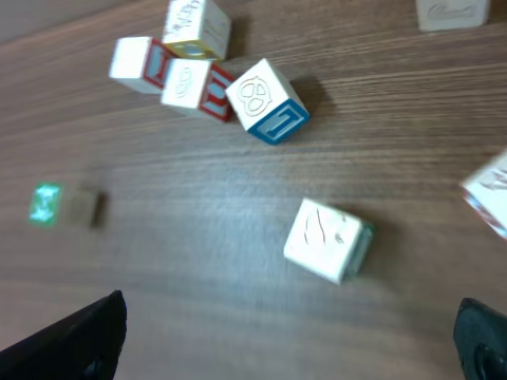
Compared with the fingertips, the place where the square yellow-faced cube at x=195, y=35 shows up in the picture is higher.
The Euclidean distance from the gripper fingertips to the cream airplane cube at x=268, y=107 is 11 centimeters.
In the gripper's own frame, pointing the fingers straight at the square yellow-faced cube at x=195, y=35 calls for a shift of 6 centimeters to the left and 7 centimeters up.
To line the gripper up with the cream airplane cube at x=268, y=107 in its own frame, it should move 1 centimeter to the left and 4 centimeters up.
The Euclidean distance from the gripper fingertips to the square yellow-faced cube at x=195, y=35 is 18 centimeters.
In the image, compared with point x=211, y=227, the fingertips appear lower.
